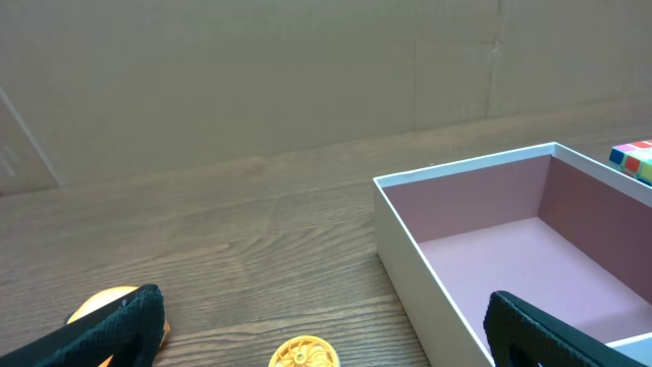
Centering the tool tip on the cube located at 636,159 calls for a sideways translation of 33.0 centimeters right.
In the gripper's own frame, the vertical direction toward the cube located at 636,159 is down.
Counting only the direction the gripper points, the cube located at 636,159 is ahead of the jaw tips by 25.6 centimeters.
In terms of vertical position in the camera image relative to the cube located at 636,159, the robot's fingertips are further down.
